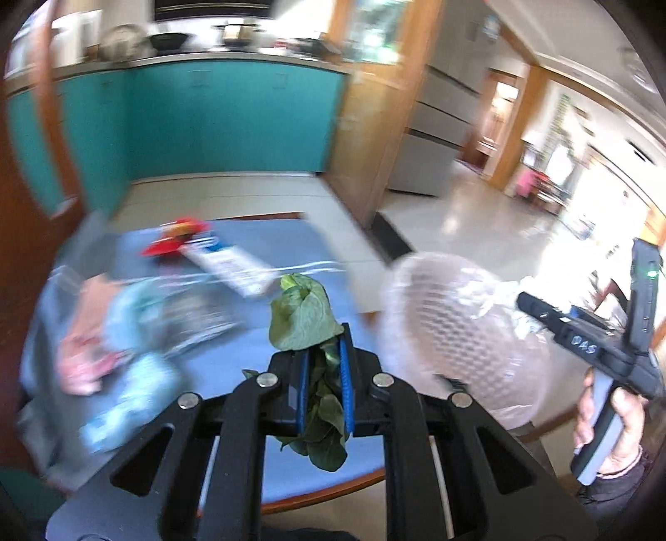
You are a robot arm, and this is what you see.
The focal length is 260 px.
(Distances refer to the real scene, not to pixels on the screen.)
Operator: I'm wondering how far pixel (x=339, y=72) is from pixel (x=367, y=102).
Robot: Roughly 34.7 centimeters
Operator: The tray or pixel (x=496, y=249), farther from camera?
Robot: Tray not visible
Operator: The red snack wrapper or pixel (x=171, y=112): which one is farther away from the camera?
Robot: Pixel (x=171, y=112)
Operator: Out of the basket and pixel (x=164, y=101), which is closer in?
Robot: The basket
Operator: Estimate the distance between the camera and the blue tablecloth located at (x=232, y=353).
Robot: Roughly 24.2 centimeters
